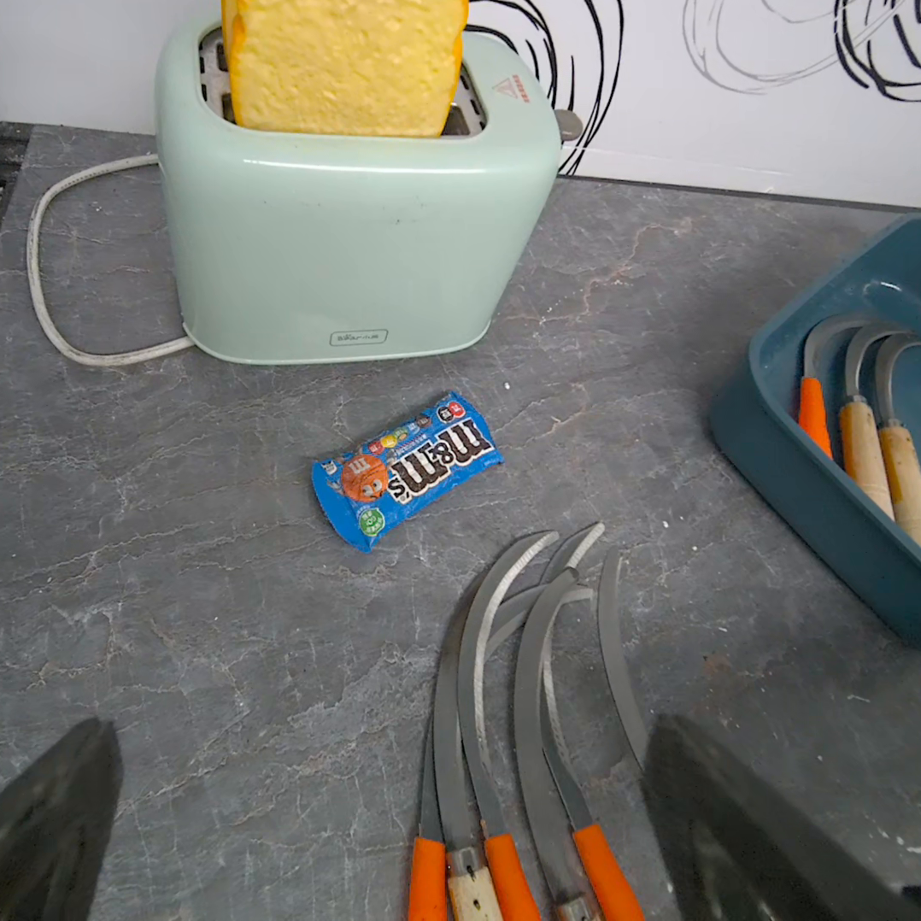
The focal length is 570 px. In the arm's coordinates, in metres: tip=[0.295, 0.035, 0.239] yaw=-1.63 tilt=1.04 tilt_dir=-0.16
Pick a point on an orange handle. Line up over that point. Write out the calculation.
Orange handle: at (604, 883)
Going straight down, the gripper lands at: (299, 777)
Error right in the picture ≈ 0.153 m
Error up in the picture ≈ -0.042 m
Picture right, in the arm's axes = (cos(yaw), sin(yaw)) = (cos(-1.63), sin(-1.63)) = (-0.059, -0.998)
Picture up, in the arm's axes = (-sin(yaw), cos(yaw)) = (0.998, -0.059)
Move = error right × picture right + error up × picture up = 0.153 × (-0.059, -0.998) + (-0.042) × (0.998, -0.059) = (-0.051, -0.150) m
Goal = tip + move = (0.295, 0.035) + (-0.051, -0.150) = (0.244, -0.115) m
Length of the move = √((-0.051)² + (-0.150)²) = 0.158 m
Lined up already (within 0.02 m)? 0.158 ≥ 0.02, so no
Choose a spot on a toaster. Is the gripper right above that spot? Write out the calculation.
Toaster: at (348, 246)
Going straight down, the gripper lands at: (299, 777)
Error right in the picture ≈ 0.003 m
Error up in the picture ≈ 0.230 m
Picture right, in the arm's axes = (cos(yaw), sin(yaw)) = (cos(-1.63), sin(-1.63)) = (-0.059, -0.998)
Picture up, in the arm's axes = (-sin(yaw), cos(yaw)) = (0.998, -0.059)
Move = error right × picture right + error up × picture up = 0.003 × (-0.059, -0.998) + 0.230 × (0.998, -0.059) = (0.229, -0.017) m
Goal = tip + move = (0.295, 0.035) + (0.229, -0.017) = (0.524, 0.018) m
Length of the move = √(0.229² + (-0.017)²) = 0.230 m
Lined up (within 0.02 m)? 0.230 ≥ 0.02, so no
